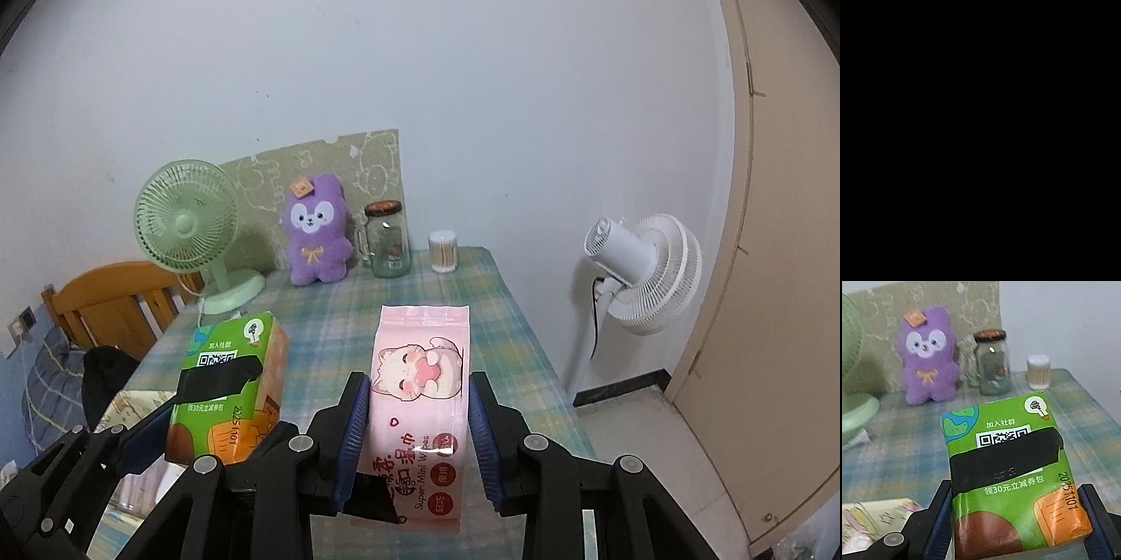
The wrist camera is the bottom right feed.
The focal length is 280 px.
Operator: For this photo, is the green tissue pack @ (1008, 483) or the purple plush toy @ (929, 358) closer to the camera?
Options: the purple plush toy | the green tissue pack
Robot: the green tissue pack
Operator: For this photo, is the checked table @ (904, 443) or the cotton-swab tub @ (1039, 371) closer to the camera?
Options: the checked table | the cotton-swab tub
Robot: the checked table
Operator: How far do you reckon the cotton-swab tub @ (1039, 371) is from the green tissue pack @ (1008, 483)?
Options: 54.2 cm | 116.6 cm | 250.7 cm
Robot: 54.2 cm
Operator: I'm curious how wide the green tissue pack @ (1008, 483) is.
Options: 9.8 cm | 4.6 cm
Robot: 4.6 cm
